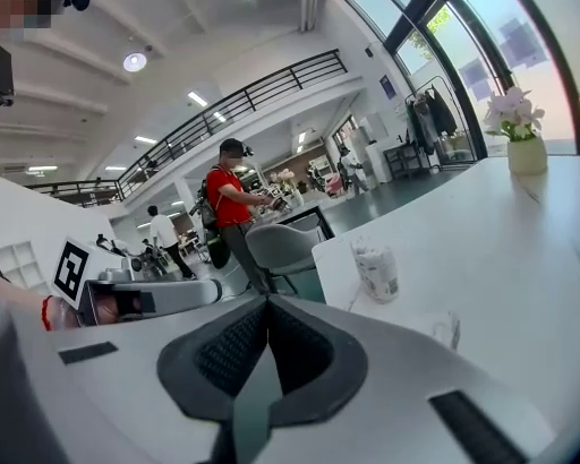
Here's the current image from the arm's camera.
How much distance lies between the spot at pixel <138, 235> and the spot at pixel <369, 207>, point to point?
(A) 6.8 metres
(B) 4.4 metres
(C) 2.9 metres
A
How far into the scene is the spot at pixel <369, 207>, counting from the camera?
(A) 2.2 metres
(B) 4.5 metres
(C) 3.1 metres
C
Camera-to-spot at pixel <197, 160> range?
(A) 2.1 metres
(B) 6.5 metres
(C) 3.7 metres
C
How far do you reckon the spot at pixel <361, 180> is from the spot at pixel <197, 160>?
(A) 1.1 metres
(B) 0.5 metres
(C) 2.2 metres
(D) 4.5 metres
D
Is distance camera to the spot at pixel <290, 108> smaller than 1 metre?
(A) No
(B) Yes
A
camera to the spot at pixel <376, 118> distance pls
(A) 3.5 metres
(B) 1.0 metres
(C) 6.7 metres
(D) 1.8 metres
A
